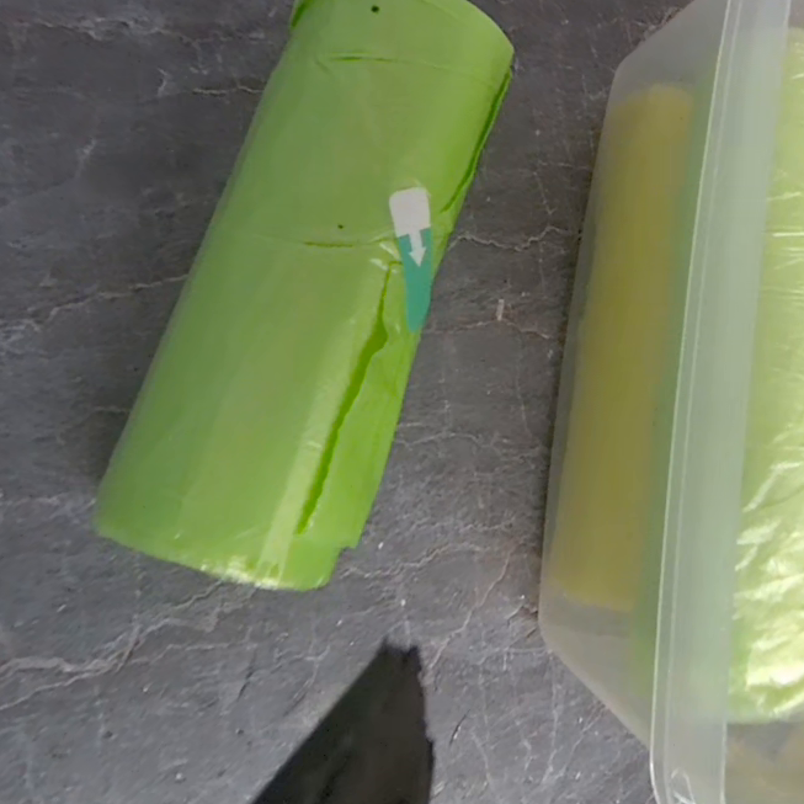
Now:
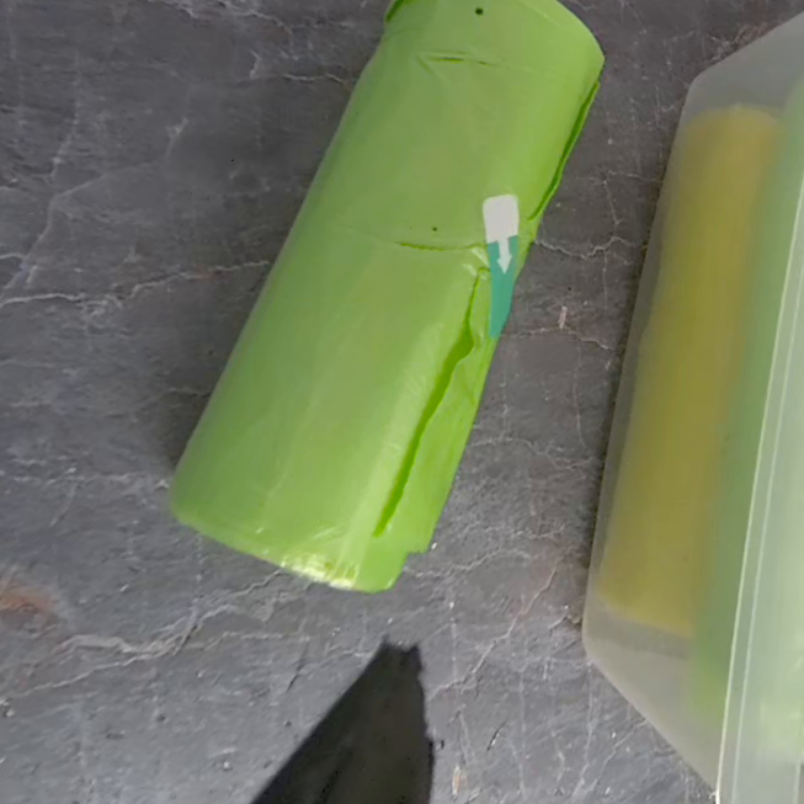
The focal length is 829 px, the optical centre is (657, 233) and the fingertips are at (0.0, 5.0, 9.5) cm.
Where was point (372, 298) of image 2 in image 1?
[280, 299]
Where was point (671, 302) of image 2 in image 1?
[604, 285]
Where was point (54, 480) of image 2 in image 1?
out of view
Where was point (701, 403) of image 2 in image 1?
[632, 380]
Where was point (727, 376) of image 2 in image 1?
[653, 351]
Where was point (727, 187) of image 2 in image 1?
[650, 167]
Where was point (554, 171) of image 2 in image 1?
[469, 162]
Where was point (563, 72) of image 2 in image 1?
[468, 63]
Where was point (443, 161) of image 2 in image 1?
[347, 160]
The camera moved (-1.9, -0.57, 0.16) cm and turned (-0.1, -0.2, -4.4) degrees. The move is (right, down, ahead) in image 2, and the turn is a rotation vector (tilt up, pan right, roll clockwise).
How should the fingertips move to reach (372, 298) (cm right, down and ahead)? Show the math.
Match in image 1: (280, 299)
Lens distortion: small
With the camera's turn undone = (280, 299) rotated by (0.1, 0.2, 4.4) degrees = (280, 268)
Parallax in x = 280 - 372 = -92 px
Pixels from centre = 280 - 657 = -377 px
Depth = (focal length * move right - pixels from centre * move ahead) / parallax = (829 * (-1.9) - (-377) * 0.16) / (-92) = (-1575.1 - (-60.32)) / (-92) = -1514.78 / (-92) = 16.5 cm
Right of the camera = (x - centre x) * depth / focal length = (372 - 657) * 16.5 / 829 = -5.7 cm
Down from the camera = (y - centre y) * depth / focal length = (298 - 233) * 16.5 / 829 = 1.3 cm
From the fingertips = (right, down, depth) - fingertips = (-5.7, 1.3, 16.5) - (0.0, 5.0, 9.5) = (-5.7, -3.7, 7.0) cm
Is that point where the fingertips would close? no
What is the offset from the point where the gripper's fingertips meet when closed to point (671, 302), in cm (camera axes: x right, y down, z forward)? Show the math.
Match in image 1: (604, 285)
Lens distortion: small
With the camera's turn undone = (604, 285) rotated by (0.1, 0.2, 4.4) degrees = (603, 279)
Parallax in x = 603 - 671 = -68 px
Pixels from centre = 603 - 657 = -54 px
Depth = (focal length * move right - pixels from centre * move ahead) / parallax = (829 * (-1.9) - (-54) * 0.16) / (-68) = (-1575.1 - (-8.64)) / (-68) = -1566.46 / (-68) = 23.0 cm
Right of the camera = (x - centre x) * depth / focal length = (671 - 657) * 23.0 / 829 = 0.4 cm
Down from the camera = (y - centre y) * depth / focal length = (302 - 233) * 23.0 / 829 = 1.9 cm
From the fingertips = (right, down, depth) - fingertips = (0.4, 1.9, 23.0) - (0.0, 5.0, 9.5) = (0.4, -3.1, 13.5) cm
Is that point where the fingertips would close? no
